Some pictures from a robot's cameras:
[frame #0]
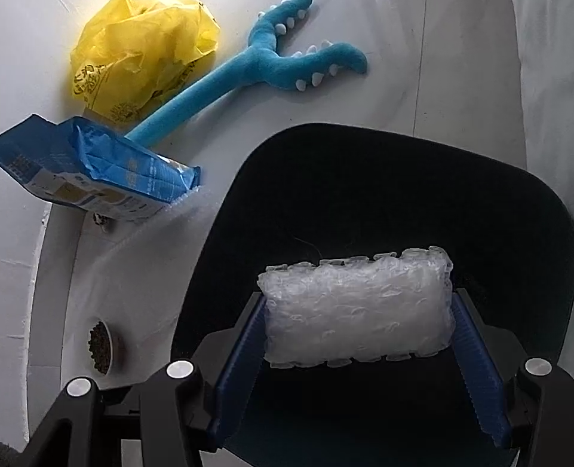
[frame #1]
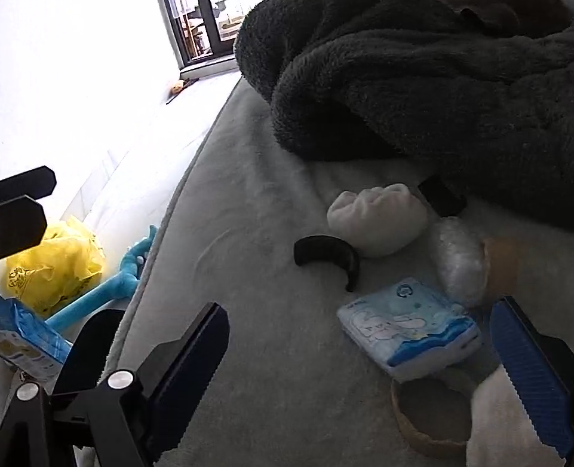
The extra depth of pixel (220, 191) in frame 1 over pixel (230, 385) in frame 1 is 159 mm.
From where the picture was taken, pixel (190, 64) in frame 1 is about 2212 mm away.
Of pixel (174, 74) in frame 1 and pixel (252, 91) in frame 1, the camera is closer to pixel (252, 91) in frame 1.
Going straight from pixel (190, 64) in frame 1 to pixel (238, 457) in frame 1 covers 2463 mm.
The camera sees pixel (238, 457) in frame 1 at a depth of 171 mm.
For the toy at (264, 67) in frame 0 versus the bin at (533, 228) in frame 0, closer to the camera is the bin.
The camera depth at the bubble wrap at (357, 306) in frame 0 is 109 mm.
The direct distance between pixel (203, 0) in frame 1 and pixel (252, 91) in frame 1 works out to 1930 mm.
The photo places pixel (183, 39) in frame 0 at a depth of 630 mm.
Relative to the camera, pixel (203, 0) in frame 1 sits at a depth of 1948 mm.
